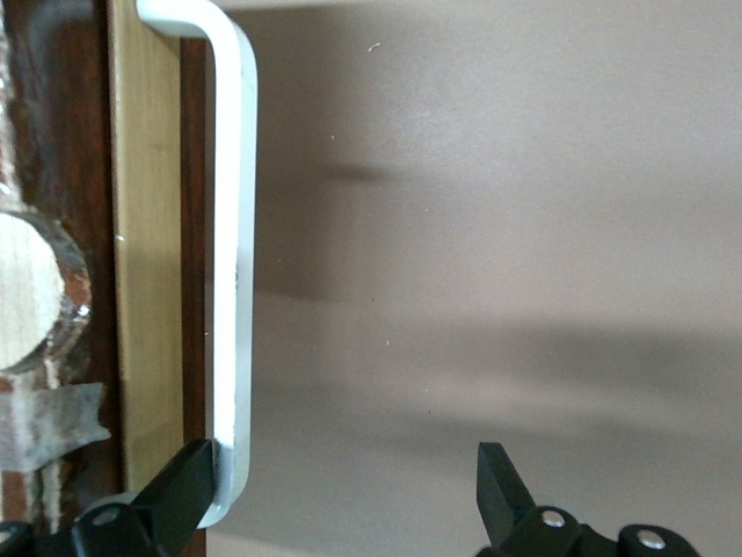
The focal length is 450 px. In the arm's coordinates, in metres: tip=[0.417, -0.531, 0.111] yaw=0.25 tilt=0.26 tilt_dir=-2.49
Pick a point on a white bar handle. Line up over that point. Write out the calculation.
White bar handle: at (228, 266)
Going straight down, the gripper lands at: (404, 347)
Gap right in the image ≈ -0.027 m
Gap up in the image ≈ 0.073 m
Image right, in the arm's axes = (cos(yaw), sin(yaw)) = (cos(0.25), sin(0.25)) = (0.969, 0.247)
Image up, in the arm's axes = (-sin(yaw), cos(yaw)) = (-0.247, 0.969)
Move = gap right × image right + gap up × image up = -0.027 × (0.969, 0.247) + 0.073 × (-0.247, 0.969) = (-0.044, 0.064) m
Goal = tip + move = (0.417, -0.531) + (-0.044, 0.064) = (0.373, -0.467) m
Length of the move = √((-0.044)² + 0.064²) = 0.078 m
Lined up to begin with (within 0.02 m)? 0.078 ≥ 0.02, so no
